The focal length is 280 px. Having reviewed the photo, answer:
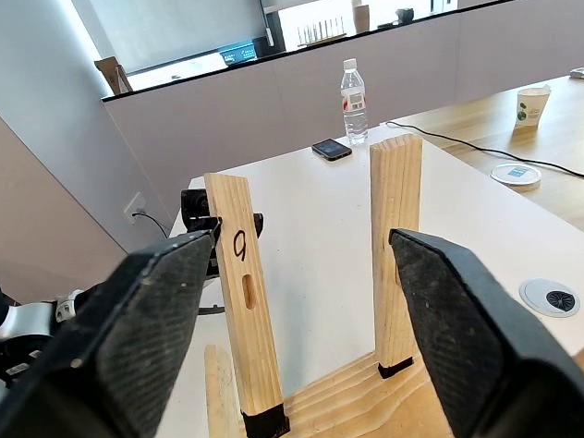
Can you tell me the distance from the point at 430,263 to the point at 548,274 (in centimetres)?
41.7

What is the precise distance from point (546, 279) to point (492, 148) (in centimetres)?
43.4

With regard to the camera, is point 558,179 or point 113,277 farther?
point 558,179

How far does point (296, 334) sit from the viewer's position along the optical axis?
1.224 feet

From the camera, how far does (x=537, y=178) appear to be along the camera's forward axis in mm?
537

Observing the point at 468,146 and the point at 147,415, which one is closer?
the point at 147,415

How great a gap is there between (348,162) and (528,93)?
47.4 cm

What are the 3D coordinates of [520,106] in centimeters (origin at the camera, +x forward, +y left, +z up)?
(72.6, -59.3, 29.1)

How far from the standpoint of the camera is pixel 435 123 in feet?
2.917

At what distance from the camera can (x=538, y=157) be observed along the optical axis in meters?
0.597

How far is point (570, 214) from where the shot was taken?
17.47 inches

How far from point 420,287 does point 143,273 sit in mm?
71

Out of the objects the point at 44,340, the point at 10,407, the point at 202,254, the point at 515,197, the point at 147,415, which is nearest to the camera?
the point at 10,407

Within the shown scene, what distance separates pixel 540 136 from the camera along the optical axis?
66.7 cm

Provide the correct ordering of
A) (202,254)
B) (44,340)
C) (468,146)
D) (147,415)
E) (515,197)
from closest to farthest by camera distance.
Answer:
(147,415) → (202,254) → (44,340) → (515,197) → (468,146)

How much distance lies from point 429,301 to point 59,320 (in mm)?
427

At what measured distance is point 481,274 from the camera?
0.202 ft

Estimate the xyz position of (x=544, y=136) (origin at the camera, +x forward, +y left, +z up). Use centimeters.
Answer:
(66.5, -60.6, 19.8)

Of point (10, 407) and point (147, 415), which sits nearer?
point (10, 407)

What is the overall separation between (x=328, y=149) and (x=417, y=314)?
0.839 meters

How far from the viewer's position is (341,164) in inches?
31.11

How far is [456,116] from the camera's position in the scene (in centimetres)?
89.1

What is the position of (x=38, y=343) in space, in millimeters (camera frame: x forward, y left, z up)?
(310, 283, -139)
